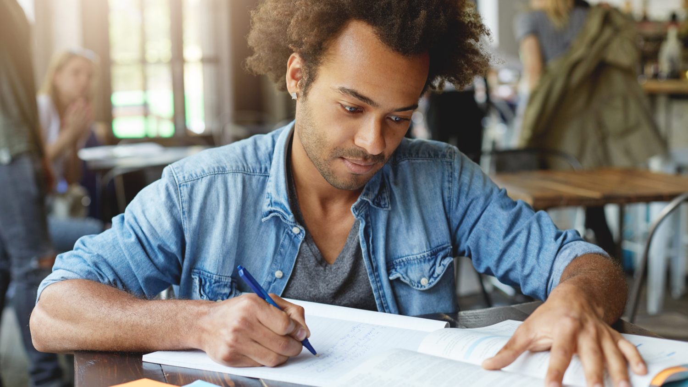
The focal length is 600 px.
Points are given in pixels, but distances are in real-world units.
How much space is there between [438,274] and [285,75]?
0.58 m

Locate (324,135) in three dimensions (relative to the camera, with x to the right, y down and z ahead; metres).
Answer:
(-0.04, -0.11, 1.14)

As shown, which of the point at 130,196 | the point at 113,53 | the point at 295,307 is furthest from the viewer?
the point at 113,53

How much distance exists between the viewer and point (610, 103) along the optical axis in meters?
3.29

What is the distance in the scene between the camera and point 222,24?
658 cm

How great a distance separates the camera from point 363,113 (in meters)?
1.10

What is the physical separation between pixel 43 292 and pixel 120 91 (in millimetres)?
5548

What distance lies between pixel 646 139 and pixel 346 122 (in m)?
2.68

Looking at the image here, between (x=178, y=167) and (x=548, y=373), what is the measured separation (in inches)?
30.1

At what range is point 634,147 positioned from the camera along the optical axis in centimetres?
326

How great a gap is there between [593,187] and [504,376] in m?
1.74

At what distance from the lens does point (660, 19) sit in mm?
5195

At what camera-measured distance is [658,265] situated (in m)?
2.98

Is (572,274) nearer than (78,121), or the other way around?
(572,274)

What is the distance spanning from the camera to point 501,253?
1.25m

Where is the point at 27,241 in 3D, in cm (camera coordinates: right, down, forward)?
(-118, 18, 223)

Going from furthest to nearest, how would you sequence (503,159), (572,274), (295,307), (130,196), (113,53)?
(113,53) > (503,159) > (130,196) > (572,274) > (295,307)

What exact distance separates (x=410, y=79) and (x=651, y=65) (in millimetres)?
4195

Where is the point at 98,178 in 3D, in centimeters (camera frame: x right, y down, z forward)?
(-149, -9, 364)

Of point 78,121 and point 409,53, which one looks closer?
point 409,53

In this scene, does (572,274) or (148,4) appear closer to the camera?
(572,274)

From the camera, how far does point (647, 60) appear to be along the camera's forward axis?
15.3ft

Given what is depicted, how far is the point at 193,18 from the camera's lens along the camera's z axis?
6.40 m
